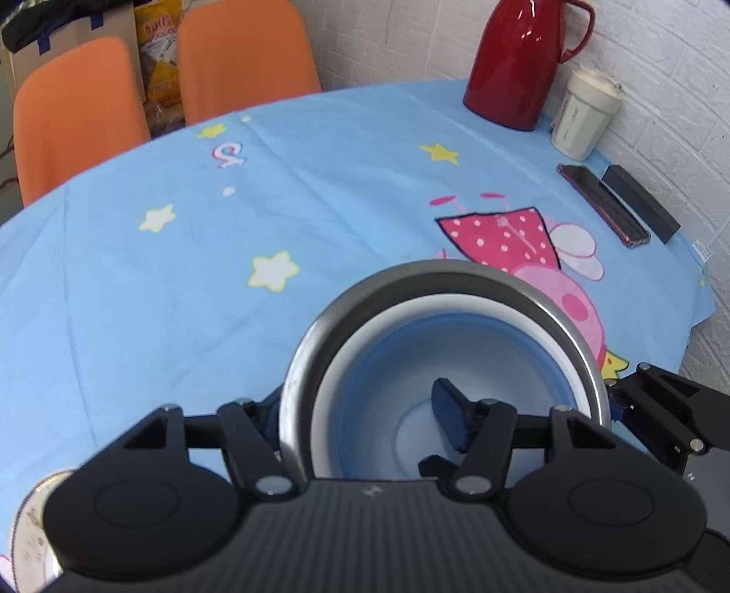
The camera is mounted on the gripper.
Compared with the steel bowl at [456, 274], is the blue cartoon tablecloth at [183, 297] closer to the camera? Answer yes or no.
no
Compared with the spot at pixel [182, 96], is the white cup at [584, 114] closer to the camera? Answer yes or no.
yes
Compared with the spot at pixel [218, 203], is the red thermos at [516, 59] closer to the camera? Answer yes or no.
no
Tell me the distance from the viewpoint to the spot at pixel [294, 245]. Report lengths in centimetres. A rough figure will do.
around 26 centimetres
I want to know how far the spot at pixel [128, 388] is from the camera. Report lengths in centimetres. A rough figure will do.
around 17 centimetres
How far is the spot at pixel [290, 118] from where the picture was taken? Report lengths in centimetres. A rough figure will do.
around 39 centimetres
